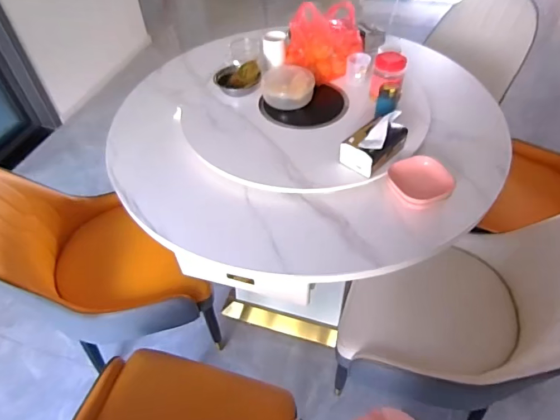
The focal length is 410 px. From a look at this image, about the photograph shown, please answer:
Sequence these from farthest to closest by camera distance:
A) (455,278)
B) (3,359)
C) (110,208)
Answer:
(3,359)
(110,208)
(455,278)

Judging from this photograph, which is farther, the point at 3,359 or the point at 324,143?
the point at 3,359

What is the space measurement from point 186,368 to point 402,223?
795 millimetres

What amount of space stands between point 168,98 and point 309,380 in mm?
1096

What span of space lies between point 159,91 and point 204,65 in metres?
0.22

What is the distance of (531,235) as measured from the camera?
1.18 meters

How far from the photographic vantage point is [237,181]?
1.10m

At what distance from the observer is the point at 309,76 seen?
1.22 meters

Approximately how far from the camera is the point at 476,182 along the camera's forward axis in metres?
1.04

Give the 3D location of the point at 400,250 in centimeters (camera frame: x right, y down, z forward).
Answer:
(27.1, 9.1, 92.8)

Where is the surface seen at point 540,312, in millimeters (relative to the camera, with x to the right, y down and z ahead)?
(699, 275, 1112)

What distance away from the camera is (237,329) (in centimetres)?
173.3

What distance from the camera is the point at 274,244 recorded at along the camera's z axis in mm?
973

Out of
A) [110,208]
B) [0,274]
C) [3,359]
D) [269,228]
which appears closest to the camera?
[269,228]

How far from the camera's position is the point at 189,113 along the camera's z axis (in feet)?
4.20

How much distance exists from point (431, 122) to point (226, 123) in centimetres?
59.8

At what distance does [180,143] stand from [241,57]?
17.70 inches

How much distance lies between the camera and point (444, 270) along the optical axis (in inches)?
49.96

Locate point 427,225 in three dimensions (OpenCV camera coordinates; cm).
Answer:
(34.3, 3.7, 96.3)

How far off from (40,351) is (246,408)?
912mm

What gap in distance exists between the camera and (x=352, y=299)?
1256 mm

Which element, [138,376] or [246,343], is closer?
[138,376]
